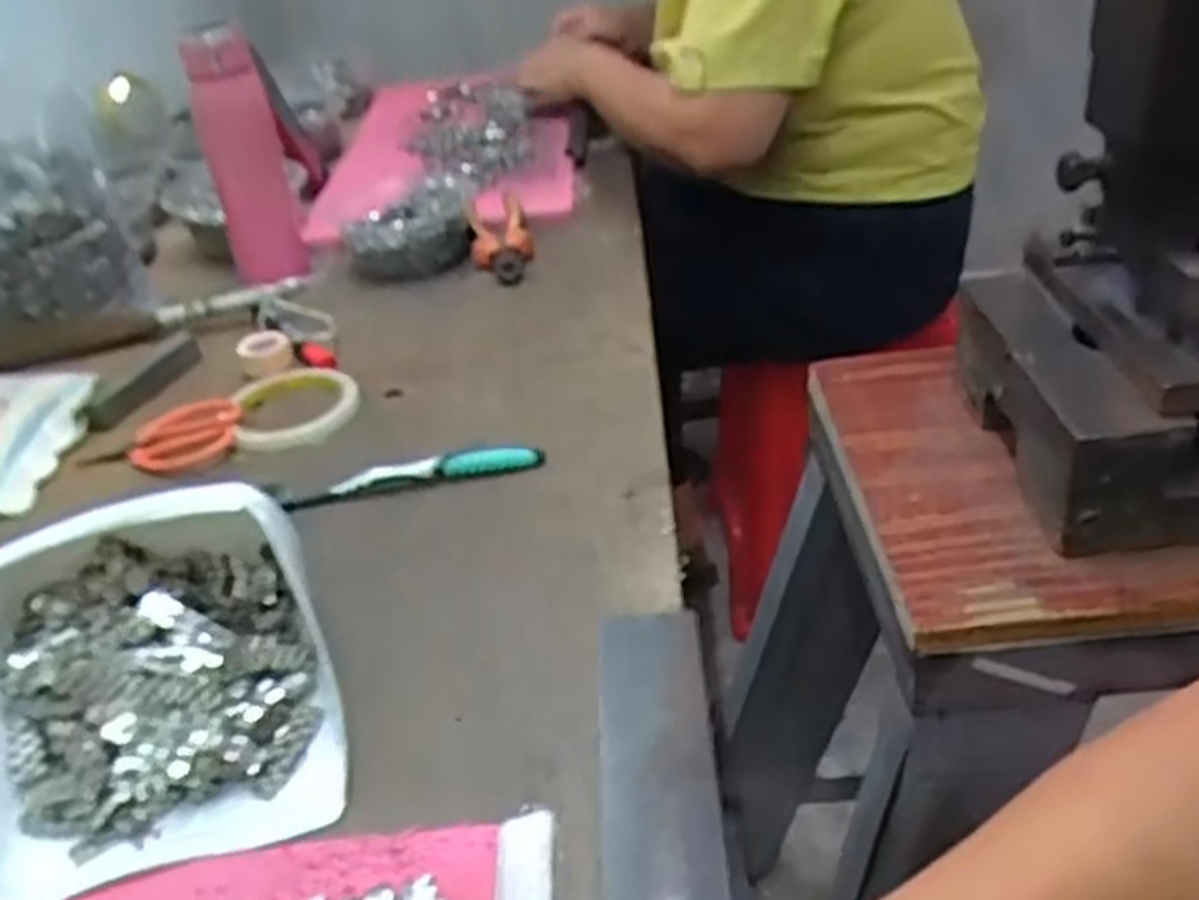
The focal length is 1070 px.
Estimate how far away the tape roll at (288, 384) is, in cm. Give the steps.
Edge pixels: (235, 427), (359, 406)
Actual span ≈ 9.1 cm
Span in pixels = √((359 - 235)² + (427 - 406)²) = 126 px
Depth = focal length × actual span / span in pixels = 1070 × 9.1 / 126 = 77.3 cm
